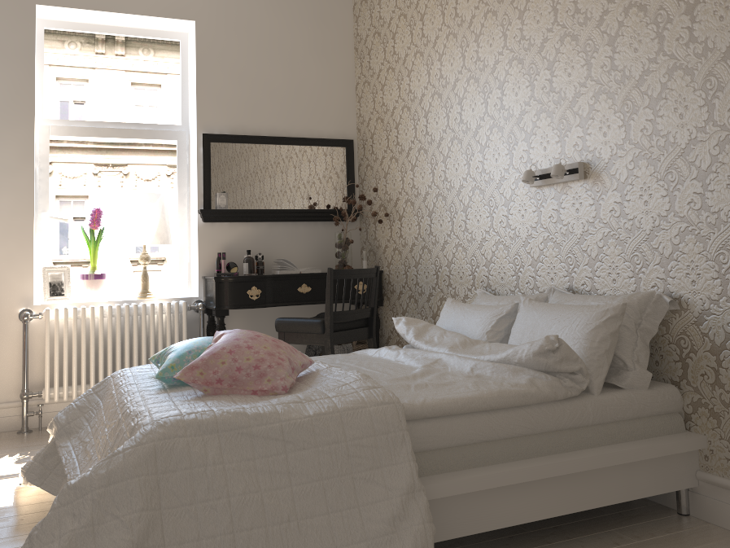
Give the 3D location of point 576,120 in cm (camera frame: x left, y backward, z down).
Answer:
(-88, -294, -63)

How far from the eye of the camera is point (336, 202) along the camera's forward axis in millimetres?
4924

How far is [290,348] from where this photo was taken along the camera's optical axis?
2402 millimetres

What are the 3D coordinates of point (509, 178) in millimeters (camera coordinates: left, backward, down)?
(-684, -3392, -452)

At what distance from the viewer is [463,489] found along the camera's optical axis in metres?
2.09

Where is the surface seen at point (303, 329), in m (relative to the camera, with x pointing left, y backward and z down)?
(0.33, -3.91, 0.29)

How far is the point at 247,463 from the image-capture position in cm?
187

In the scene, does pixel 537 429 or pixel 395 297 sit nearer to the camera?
pixel 537 429

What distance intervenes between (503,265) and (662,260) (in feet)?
3.19

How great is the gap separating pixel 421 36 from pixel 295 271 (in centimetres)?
163

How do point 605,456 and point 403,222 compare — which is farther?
point 403,222

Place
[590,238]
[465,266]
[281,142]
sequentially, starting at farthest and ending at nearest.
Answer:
[281,142] > [465,266] > [590,238]

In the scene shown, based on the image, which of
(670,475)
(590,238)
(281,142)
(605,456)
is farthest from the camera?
(281,142)

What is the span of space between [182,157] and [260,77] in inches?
29.4

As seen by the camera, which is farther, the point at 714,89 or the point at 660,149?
the point at 660,149

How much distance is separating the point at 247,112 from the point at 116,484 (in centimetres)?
332

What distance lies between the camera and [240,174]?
4647 millimetres

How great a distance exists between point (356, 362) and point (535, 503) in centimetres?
97

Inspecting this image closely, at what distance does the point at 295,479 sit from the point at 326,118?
3.40 metres

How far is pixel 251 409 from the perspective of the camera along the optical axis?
6.45 feet

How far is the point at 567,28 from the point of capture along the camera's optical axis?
2954 millimetres

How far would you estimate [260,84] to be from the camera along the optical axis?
4699 millimetres

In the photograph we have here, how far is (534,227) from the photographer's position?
324 cm
